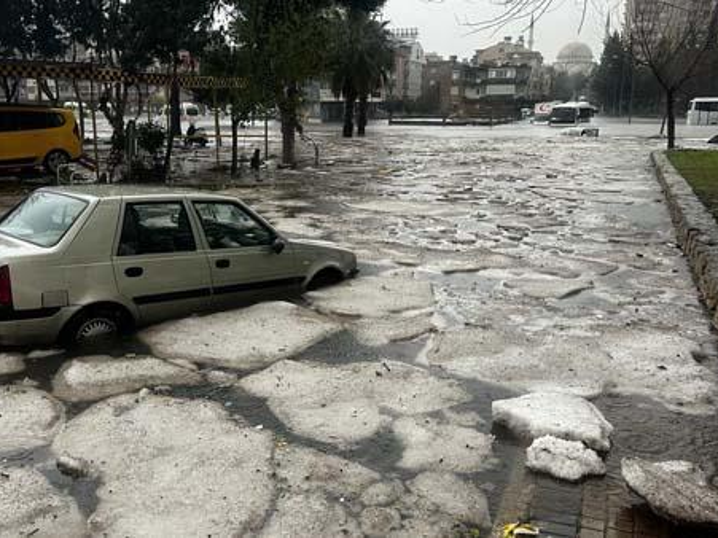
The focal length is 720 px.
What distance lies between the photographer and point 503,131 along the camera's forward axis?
2371 inches

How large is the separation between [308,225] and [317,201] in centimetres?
345

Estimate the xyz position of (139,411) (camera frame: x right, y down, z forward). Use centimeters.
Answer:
(-147, 95, 478)

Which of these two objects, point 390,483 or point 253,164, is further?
point 253,164

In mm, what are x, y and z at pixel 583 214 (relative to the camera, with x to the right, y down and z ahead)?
(4436, -1089, 14613)

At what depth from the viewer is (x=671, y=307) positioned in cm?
774

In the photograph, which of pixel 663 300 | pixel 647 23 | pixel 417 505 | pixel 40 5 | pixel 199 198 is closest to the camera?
pixel 417 505

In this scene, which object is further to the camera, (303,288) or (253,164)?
(253,164)

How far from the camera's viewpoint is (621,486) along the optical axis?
4040mm

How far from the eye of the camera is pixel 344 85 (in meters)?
42.4

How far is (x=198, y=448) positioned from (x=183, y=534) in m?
0.91

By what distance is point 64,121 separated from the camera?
19.1m

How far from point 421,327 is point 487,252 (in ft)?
12.9

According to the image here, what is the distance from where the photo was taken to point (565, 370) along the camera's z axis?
19.2ft

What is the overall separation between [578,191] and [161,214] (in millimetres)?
14229

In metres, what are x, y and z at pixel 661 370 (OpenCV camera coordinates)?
(2.39, 0.80, 5.86)

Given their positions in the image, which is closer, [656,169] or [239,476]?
[239,476]

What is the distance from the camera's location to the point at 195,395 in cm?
510

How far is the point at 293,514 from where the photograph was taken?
362 centimetres

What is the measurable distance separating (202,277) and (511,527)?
3.92m

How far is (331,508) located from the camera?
3695 millimetres

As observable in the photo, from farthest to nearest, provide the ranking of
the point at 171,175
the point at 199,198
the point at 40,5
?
the point at 40,5 > the point at 171,175 > the point at 199,198

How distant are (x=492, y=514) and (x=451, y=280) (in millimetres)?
5217
